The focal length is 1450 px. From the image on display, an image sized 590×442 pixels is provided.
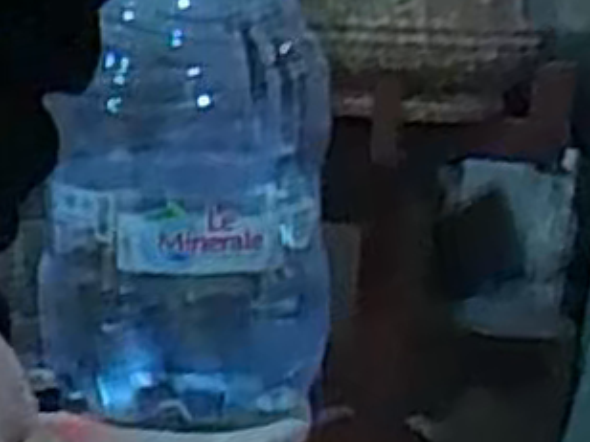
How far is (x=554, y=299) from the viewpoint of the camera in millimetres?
2301

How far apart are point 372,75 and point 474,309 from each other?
0.896 metres

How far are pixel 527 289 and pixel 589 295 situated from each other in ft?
0.399

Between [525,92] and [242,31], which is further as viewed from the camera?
[525,92]

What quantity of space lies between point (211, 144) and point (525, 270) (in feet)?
4.126

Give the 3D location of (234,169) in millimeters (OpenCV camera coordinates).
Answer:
(-49, -42, 1176)

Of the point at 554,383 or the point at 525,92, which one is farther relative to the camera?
the point at 554,383

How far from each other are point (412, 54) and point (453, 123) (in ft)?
0.302

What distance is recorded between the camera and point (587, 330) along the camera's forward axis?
221.0cm

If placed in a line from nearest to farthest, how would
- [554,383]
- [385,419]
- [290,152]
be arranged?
1. [290,152]
2. [385,419]
3. [554,383]

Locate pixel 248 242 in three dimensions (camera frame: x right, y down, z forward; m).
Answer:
(-0.038, 0.017, 1.163)

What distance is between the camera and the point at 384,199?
1.687 m

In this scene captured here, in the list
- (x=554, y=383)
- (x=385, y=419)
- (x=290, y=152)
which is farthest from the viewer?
(x=554, y=383)

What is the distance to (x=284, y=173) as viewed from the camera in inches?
46.51

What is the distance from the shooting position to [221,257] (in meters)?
1.165

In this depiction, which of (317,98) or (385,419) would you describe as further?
(385,419)

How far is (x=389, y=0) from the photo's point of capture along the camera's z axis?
1.607m

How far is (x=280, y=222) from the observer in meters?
1.167

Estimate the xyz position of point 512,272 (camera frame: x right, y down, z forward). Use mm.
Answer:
(343, 82, 2391)

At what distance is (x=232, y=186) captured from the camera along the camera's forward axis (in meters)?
1.172

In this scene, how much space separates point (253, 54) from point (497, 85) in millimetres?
564

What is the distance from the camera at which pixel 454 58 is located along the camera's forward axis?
1707 millimetres

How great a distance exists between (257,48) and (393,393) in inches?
22.82
